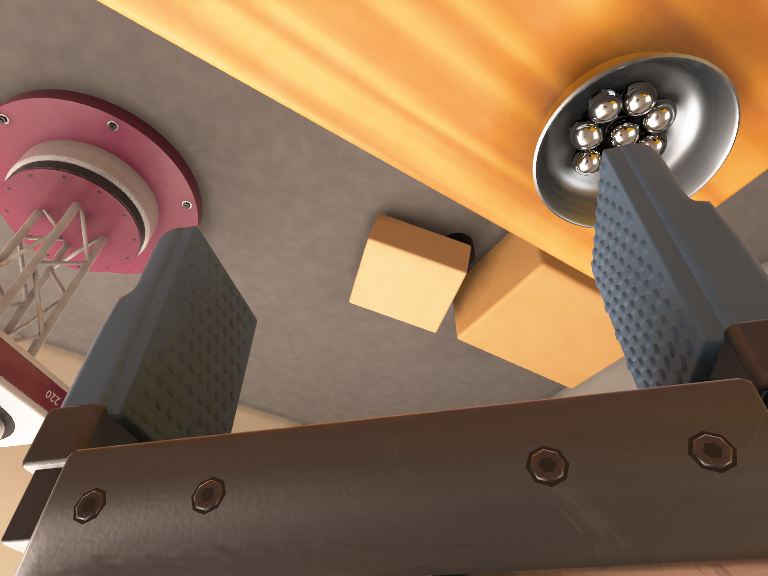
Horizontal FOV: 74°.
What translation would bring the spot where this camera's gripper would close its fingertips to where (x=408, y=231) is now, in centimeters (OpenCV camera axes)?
(6.3, -14.6, 127.9)

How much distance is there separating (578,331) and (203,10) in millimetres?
1326

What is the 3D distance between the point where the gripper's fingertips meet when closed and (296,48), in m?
0.321

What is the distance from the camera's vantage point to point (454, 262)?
1367 mm

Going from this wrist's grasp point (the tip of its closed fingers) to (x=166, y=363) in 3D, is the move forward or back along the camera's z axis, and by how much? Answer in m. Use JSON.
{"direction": "back", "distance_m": 0.026}

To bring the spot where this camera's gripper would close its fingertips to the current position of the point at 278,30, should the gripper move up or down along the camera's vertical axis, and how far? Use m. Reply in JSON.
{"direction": "up", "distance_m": 0.183}

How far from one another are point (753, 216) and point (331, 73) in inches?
58.71

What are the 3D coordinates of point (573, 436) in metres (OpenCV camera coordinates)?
(0.023, 0.018, 0.061)

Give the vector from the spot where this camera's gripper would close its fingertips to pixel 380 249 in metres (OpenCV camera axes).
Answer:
(-0.014, -0.092, 1.229)

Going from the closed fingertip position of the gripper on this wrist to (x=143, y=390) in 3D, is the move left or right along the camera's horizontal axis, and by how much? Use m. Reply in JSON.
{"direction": "left", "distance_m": 0.050}

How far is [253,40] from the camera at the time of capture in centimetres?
38.7

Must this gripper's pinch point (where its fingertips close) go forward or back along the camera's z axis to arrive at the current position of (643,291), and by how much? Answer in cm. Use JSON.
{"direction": "back", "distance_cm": 3.6}

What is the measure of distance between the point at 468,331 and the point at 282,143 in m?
0.723

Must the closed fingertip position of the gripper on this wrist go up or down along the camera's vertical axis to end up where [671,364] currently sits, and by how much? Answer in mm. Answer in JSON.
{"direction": "down", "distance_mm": 24}

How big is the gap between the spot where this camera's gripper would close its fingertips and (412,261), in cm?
123.4

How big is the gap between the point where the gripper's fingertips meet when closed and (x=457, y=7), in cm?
31.0

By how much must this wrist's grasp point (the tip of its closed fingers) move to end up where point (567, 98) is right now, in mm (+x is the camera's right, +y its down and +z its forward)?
(127, -125, 234)

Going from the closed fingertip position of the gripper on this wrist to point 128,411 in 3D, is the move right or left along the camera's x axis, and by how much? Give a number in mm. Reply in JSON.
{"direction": "left", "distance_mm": 51}

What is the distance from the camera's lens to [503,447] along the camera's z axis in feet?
0.204

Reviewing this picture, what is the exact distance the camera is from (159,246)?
4.78 inches
